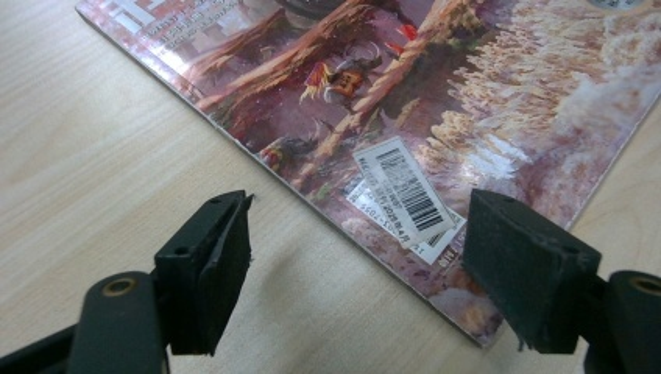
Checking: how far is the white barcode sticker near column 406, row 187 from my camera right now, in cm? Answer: 12.1
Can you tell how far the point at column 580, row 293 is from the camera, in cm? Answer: 6.2
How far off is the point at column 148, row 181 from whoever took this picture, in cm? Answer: 13.9
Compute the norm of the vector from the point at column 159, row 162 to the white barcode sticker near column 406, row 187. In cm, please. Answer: 10.2
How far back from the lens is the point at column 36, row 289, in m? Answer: 0.123
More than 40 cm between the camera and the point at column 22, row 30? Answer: No.
